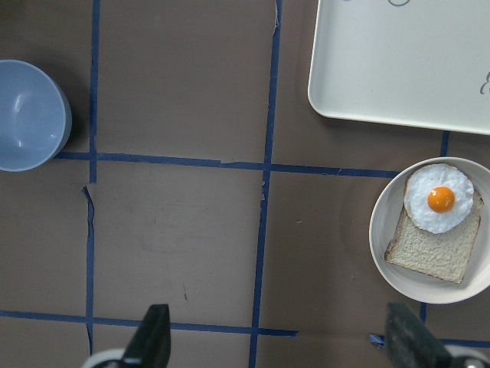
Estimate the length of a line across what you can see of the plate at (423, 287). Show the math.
Real size ≈ 19.3 cm
Edges: (429, 159), (429, 302)
Size in pixels = 302 − 159 = 143 px
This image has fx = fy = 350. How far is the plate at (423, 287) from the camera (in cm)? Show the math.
Distance = focal length × real size ÷ size in pixels = 350 × 19.3 ÷ 143 = 47.2 cm
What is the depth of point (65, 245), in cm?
50.2
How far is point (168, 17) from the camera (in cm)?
46.8
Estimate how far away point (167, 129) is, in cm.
48.4
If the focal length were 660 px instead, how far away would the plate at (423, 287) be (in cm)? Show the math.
Distance = focal length × real size ÷ size in pixels = 660 × 19.3 ÷ 143 = 89.1 cm
